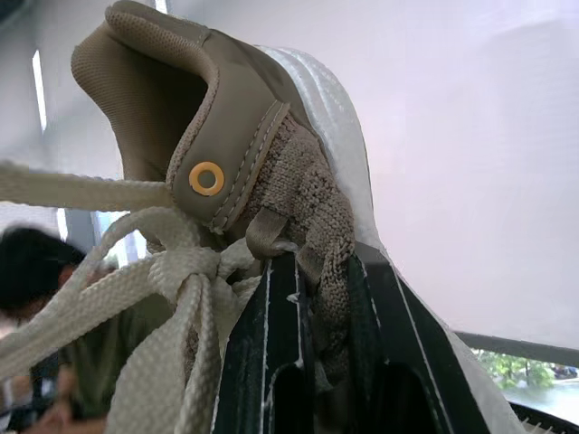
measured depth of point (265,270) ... 3.2 inches.
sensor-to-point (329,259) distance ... 3.3 inches.
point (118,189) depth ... 3.7 inches.
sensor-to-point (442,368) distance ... 2.4 inches.
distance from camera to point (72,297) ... 3.6 inches.
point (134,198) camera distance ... 3.8 inches.
